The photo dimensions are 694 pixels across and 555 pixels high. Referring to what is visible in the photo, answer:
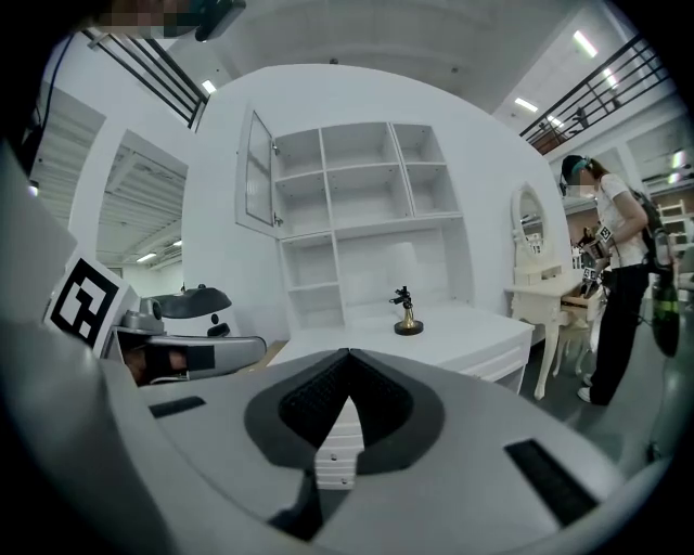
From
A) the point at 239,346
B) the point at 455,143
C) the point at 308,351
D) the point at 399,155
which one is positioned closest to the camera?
the point at 239,346

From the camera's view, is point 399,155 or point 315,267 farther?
point 315,267

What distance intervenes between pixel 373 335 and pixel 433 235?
790 mm

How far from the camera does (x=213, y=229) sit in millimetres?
1136

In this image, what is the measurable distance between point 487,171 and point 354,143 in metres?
1.16

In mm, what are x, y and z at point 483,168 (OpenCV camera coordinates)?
(1150, -900, 1022)

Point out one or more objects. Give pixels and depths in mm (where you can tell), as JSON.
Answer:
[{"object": "person", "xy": [617, 269]}, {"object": "lamp", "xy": [406, 312], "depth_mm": 716}, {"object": "white vanity", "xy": [537, 298]}]

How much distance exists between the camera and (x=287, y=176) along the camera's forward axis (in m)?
1.04

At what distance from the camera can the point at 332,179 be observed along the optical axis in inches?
34.87

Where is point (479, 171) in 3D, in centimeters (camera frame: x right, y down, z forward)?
(110.1, -85.6, 102.4)

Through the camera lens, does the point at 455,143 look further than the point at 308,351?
Yes

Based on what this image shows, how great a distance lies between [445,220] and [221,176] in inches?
71.41

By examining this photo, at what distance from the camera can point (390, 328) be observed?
0.78m

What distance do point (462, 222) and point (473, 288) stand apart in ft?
1.26

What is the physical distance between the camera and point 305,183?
890 millimetres

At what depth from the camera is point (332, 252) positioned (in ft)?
3.44

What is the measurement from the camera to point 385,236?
105.4 cm

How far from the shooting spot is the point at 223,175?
1129 mm
